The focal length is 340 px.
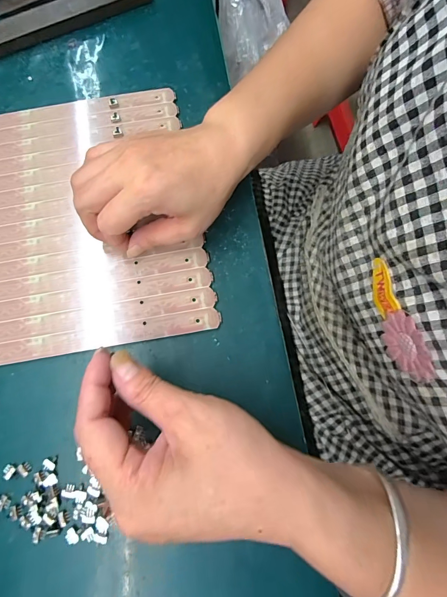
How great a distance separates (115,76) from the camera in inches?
12.29

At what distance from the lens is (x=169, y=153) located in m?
0.219

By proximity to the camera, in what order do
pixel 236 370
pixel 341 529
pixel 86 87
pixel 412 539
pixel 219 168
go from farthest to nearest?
1. pixel 86 87
2. pixel 236 370
3. pixel 219 168
4. pixel 412 539
5. pixel 341 529

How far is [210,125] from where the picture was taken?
24.2 cm

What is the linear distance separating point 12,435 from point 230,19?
27.50 inches

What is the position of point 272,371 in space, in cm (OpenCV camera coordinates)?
(3.4, 5.4, 27.5)

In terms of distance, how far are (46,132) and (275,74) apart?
214mm

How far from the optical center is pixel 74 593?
23.3 centimetres

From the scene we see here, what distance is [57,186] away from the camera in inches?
10.98

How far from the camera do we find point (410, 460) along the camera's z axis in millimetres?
343

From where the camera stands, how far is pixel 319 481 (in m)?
0.176

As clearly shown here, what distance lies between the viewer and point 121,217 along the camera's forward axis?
0.218 m

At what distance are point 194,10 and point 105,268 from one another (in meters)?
0.307

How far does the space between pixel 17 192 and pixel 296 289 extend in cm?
31.2

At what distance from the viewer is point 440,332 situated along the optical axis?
0.187m

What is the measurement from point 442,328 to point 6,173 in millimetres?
348

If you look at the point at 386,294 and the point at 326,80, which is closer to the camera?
the point at 386,294

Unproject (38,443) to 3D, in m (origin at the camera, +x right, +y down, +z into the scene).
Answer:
(-0.142, 0.107, 0.246)

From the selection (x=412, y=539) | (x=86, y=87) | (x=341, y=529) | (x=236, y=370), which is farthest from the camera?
(x=86, y=87)

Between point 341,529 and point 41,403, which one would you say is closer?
point 341,529

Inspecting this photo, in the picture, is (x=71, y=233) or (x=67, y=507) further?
(x=71, y=233)

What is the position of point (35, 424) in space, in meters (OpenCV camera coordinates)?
(-0.146, 0.095, 0.247)

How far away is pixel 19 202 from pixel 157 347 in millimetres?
181
